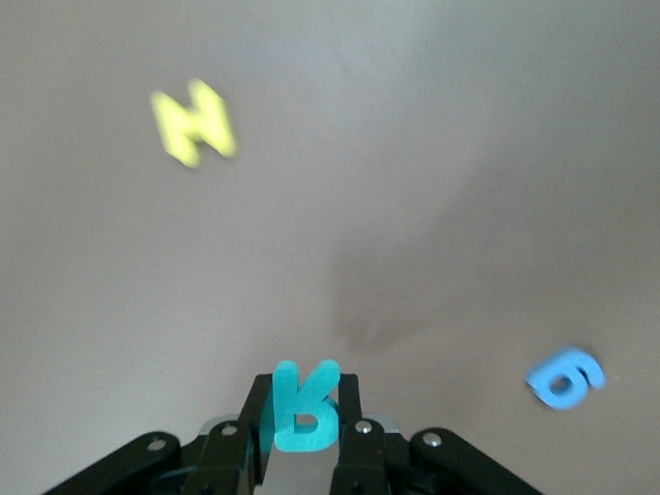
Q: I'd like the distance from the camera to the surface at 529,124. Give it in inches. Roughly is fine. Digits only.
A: 8
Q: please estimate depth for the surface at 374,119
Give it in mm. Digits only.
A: 204
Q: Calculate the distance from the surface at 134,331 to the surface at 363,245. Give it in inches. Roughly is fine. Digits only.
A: 5
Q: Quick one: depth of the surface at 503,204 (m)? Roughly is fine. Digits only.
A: 0.20
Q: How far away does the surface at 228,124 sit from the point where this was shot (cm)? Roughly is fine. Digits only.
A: 21
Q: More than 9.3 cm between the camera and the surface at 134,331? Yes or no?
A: yes
